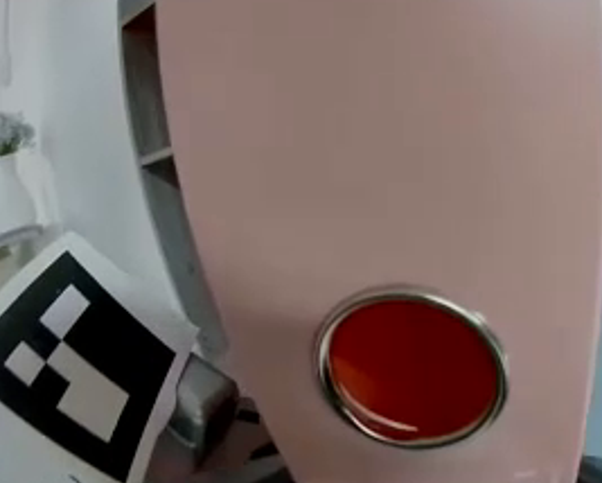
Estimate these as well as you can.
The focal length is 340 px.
Input: From this vantage point, how far off is the spot at (564, 414) in millimetres?
Output: 40
Input: How long would a straight line from the pink binder at (395, 120) to the spot at (260, 118) be in millimetres?
Output: 18
Input: Range to the pink binder at (395, 120) in millimetres?
Output: 42
Input: What is the depth value of the spot at (395, 195) in millimetres?
Output: 44
Input: Could you estimate how far the spot at (501, 481) is from the camera in millimetres?
Output: 46
Input: Give me the depth of the spot at (494, 346). (Unit: millimetres)
Output: 42
